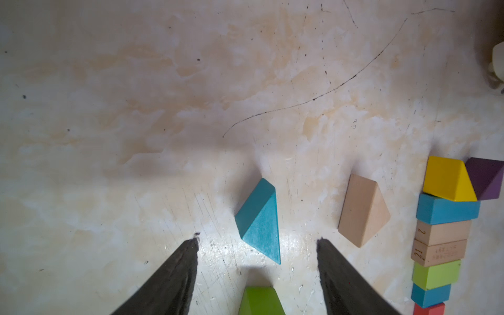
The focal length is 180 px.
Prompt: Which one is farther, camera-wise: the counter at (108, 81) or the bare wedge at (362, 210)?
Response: That's the bare wedge.

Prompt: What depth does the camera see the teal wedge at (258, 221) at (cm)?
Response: I'd estimate 12.3 centimeters.

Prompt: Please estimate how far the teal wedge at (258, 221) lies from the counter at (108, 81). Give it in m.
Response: Estimated: 0.131 meters.

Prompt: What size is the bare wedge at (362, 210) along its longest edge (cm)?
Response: Approximately 5.8 centimeters.

